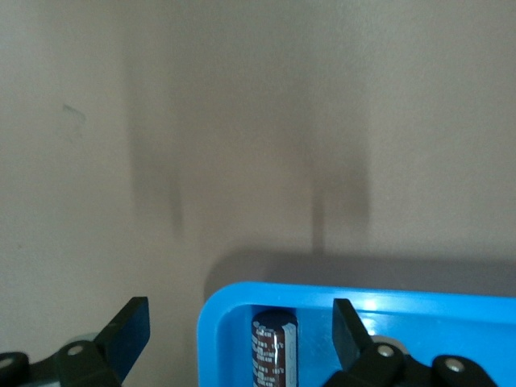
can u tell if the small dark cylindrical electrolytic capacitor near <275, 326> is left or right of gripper The lateral correction needed for the small dark cylindrical electrolytic capacitor near <275, 326> is to the right.
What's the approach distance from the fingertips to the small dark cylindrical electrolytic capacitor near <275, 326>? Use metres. Moving straight along its axis, the tool tip reaches the level of the small dark cylindrical electrolytic capacitor near <275, 326> after 0.021 m.
